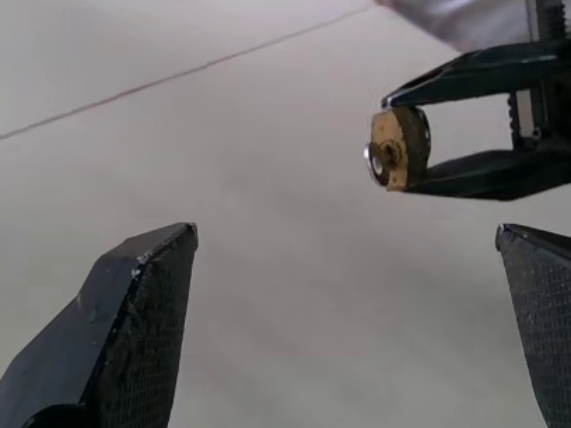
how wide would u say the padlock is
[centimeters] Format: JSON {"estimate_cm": 2.1}
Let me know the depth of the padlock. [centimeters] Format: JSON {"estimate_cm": 17.7}
